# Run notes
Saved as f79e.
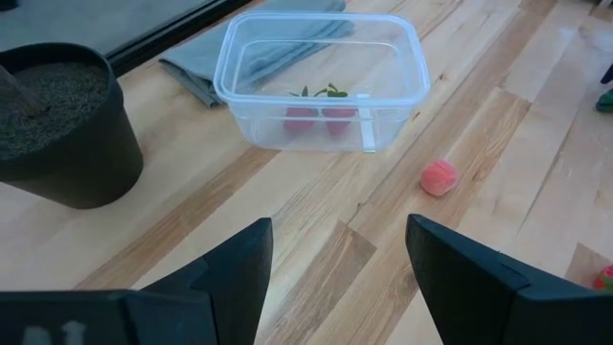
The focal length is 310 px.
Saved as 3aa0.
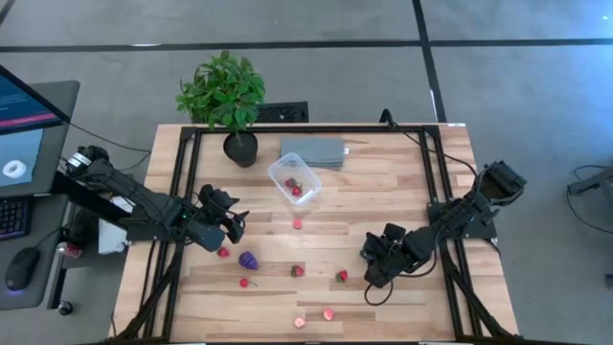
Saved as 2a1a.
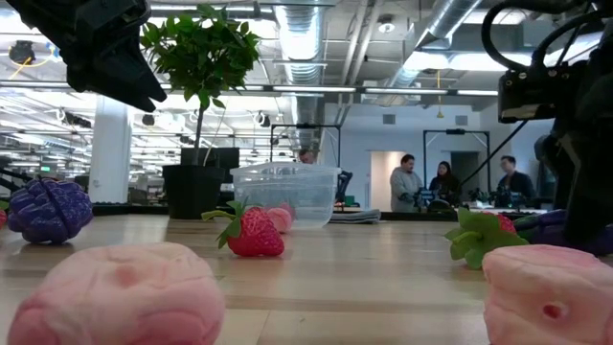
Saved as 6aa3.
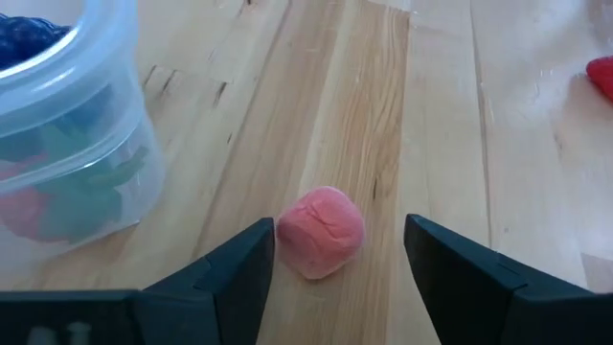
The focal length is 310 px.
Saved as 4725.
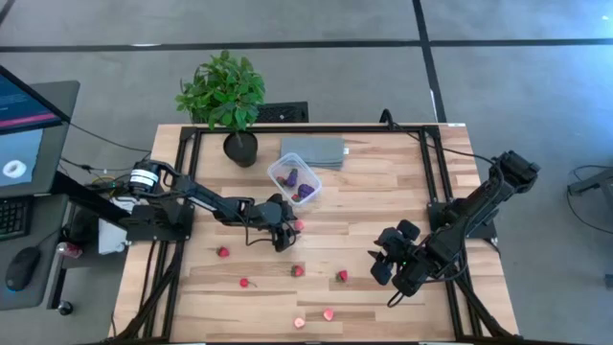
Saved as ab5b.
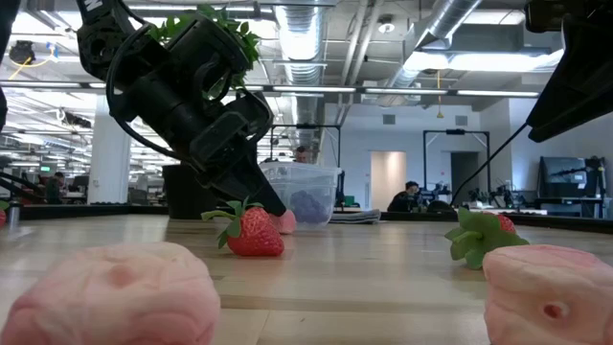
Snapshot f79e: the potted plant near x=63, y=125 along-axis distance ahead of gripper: 5.0 inches.
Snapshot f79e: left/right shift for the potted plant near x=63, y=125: Left: 7.5 inches.
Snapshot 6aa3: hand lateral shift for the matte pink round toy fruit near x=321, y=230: Left: 0.2 inches.
